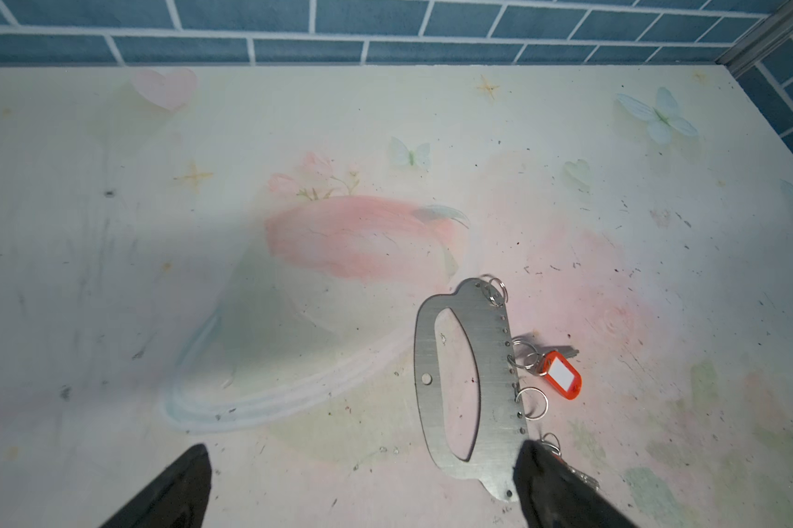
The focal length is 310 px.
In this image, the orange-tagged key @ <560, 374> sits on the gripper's right.
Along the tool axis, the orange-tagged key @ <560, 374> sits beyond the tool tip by one hundred twenty-four millimetres.
